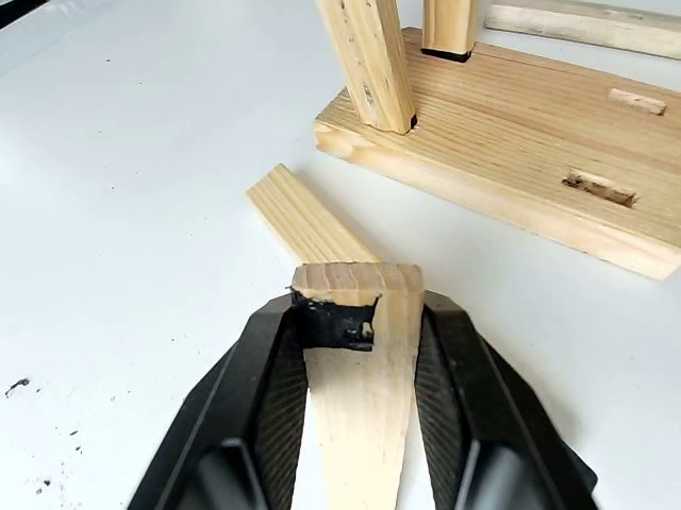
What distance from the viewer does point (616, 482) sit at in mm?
129

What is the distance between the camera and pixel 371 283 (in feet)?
0.258

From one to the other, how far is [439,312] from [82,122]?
0.374 m

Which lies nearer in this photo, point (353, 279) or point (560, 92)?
point (353, 279)

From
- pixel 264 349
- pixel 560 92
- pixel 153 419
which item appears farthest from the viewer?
pixel 560 92

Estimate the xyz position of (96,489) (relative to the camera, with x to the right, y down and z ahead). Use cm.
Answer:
(-12.2, 10.2, 15.2)

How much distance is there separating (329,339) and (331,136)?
18.7 centimetres

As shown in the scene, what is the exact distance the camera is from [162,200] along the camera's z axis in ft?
0.778

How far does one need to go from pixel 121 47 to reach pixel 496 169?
420 mm

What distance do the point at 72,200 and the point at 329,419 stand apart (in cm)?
27.4

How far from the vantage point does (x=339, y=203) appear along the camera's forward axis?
0.218m

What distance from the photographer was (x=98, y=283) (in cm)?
20.8

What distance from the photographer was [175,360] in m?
0.179

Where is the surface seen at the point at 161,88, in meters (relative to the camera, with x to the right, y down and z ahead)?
(-0.181, -0.178, 0.306)

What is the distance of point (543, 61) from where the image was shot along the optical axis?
0.233m

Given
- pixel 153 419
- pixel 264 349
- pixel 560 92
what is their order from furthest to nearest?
pixel 560 92
pixel 153 419
pixel 264 349

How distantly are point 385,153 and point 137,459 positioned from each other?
0.717 feet

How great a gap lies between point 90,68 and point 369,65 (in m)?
0.345

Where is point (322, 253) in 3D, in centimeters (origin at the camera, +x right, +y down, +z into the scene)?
(-1.7, -1.3, 18.5)

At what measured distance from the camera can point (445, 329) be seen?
0.070 meters

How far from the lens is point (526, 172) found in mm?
185

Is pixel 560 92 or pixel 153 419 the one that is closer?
pixel 153 419
